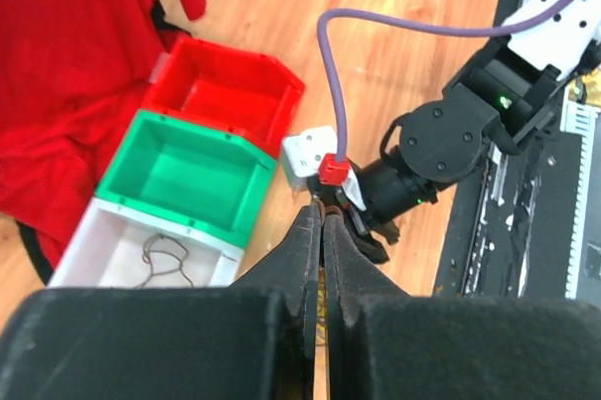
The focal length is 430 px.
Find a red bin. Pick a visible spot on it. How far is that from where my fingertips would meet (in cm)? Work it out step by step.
Where the fingertips would meet: at (321, 219), depth: about 14.9 cm
Red bin: at (224, 87), depth: about 63.6 cm
Forward = object depth - fingertip depth = 63.6 - 14.9 = 48.7 cm
Right of the fingertips: about -14.7 cm
Down from the fingertips: about -13.5 cm
Straight-line distance = sqrt(forward^2 + right^2 + down^2) = sqrt(48.7^2 + (-14.7)^2 + (-13.5)^2) = 52.6 cm
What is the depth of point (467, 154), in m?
0.298
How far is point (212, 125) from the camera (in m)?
0.528
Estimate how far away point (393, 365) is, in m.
0.031
